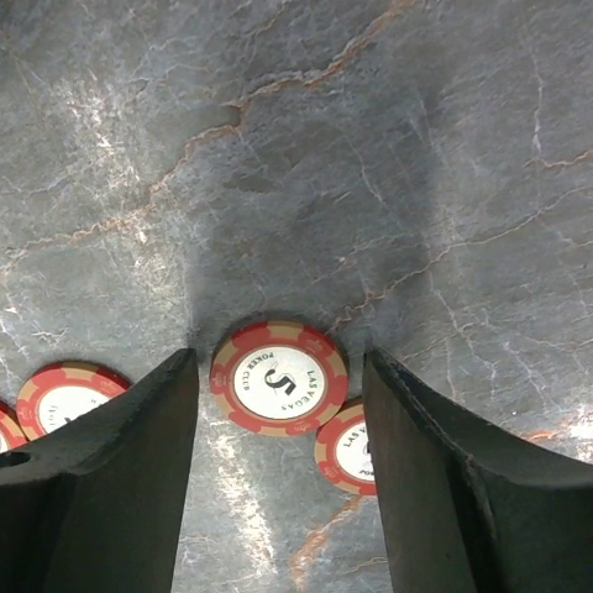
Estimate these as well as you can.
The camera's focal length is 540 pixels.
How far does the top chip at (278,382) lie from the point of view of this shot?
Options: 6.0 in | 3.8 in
6.0 in
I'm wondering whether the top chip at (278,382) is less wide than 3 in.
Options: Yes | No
Yes
